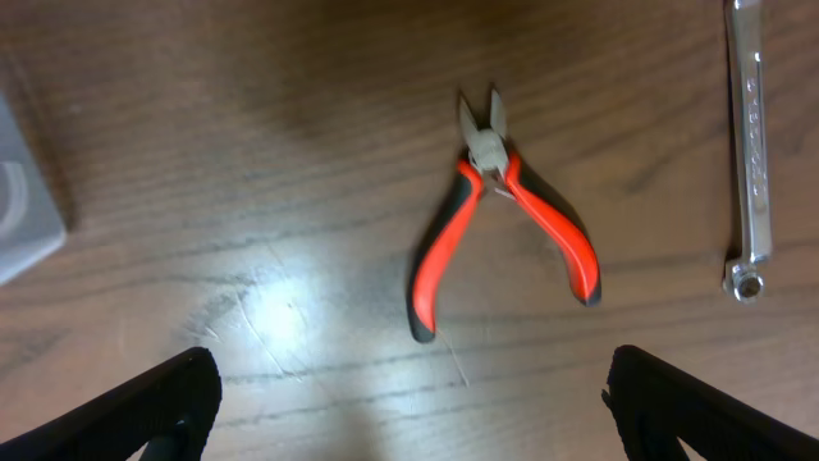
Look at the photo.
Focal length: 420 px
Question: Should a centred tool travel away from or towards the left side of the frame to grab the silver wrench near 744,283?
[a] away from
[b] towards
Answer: a

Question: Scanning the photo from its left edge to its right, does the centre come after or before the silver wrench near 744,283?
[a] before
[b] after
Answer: a

